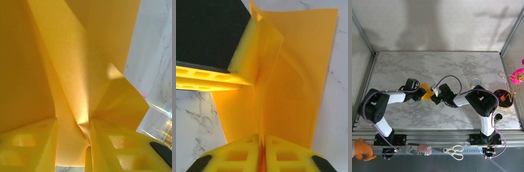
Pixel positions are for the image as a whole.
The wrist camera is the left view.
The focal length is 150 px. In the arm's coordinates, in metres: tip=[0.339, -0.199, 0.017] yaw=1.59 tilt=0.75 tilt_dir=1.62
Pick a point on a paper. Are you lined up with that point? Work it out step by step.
Paper: at (65, 63)
Spot straight below the gripper: (68, 120)
Error right in the image ≈ 0.000 m
Error up in the image ≈ 0.041 m
Image right, in the arm's axes = (cos(yaw), sin(yaw)) = (cos(1.59), sin(1.59)) = (-0.019, 1.000)
Image up, in the arm's axes = (-sin(yaw), cos(yaw)) = (-1.000, -0.019)
Move = error right * image right + error up * image up = 0.000 * (-0.019, 1.000) + 0.041 * (-1.000, -0.019) = (-0.041, -0.001) m
Goal = tip + move = (0.339, -0.199) + (-0.041, -0.001) = (0.298, -0.200) m
Length of the move = sqrt((-0.041)^2 + (-0.001)^2) = 0.041 m
Lined up (within 0.02 m)? 0.041 >= 0.02, so no
